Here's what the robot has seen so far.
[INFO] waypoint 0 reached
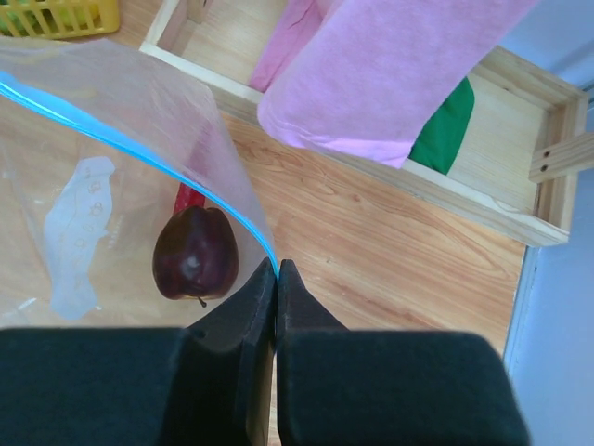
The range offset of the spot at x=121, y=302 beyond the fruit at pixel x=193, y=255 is 3.9in.
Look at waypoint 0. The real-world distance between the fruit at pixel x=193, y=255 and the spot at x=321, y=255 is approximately 7.7in.
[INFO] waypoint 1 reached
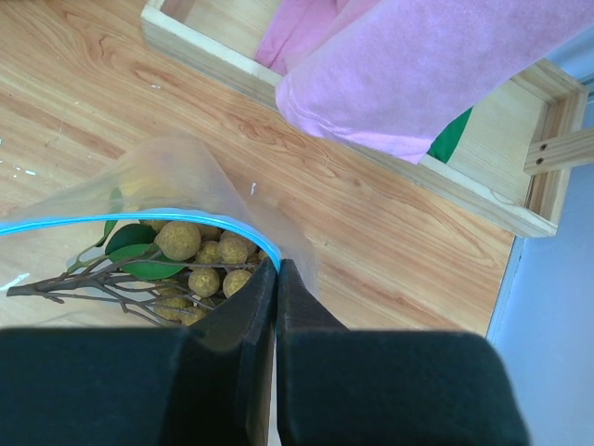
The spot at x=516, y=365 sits 20.0in from the camera.
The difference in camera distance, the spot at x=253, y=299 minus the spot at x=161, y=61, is -11.8in.
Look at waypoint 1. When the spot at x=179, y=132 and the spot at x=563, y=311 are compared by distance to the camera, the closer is the spot at x=179, y=132.
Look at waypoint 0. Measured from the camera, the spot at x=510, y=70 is 20.4in away.
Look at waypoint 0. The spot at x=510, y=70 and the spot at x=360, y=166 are 11.1in apart.
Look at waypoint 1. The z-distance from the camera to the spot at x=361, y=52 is 6.9in.
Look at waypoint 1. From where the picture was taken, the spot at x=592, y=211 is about 20.0in away.
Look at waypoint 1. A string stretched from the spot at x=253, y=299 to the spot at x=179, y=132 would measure 13.4in.
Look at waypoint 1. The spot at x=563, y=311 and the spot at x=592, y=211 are 5.9in apart.
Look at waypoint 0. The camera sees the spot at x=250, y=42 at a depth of 17.9in.
